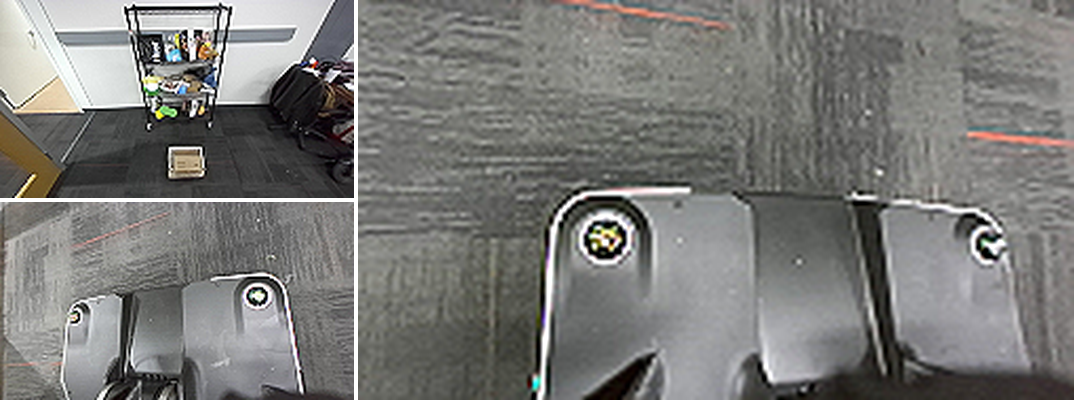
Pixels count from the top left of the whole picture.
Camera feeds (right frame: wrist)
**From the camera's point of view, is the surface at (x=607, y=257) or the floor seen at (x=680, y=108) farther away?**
The floor seen at (x=680, y=108) is farther.

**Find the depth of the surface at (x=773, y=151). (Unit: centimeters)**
78.9 cm from the camera.

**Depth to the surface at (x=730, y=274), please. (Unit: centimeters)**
Approximately 44.6 cm.

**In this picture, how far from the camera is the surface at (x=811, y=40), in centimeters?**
About 84.1 cm.

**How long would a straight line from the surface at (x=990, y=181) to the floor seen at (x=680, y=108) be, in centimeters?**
That's roughly 82.7 cm.

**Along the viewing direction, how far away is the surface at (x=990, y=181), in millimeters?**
The depth is 978 mm.

